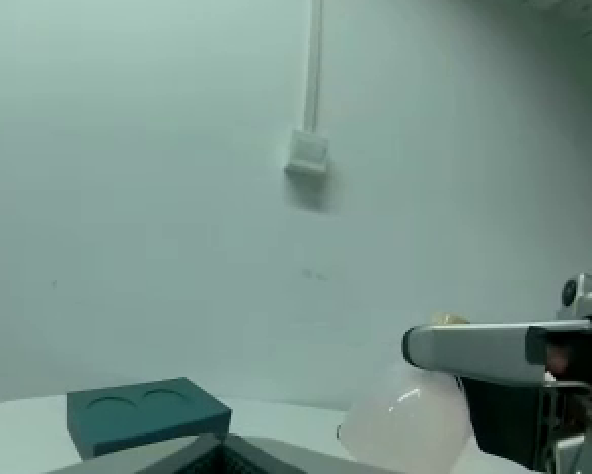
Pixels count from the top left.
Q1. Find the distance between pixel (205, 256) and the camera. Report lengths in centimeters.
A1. It's about 64.0 centimeters away.

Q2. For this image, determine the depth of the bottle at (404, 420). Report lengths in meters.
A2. It's roughly 0.167 meters from the lens.

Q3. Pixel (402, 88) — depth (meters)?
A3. It's about 0.828 meters away.

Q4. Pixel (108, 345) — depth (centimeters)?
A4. It's about 55.8 centimeters away.

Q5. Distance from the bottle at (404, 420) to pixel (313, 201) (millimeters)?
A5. The distance is about 589 millimeters.

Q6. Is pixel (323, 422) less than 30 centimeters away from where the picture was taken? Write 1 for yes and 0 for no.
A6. 0

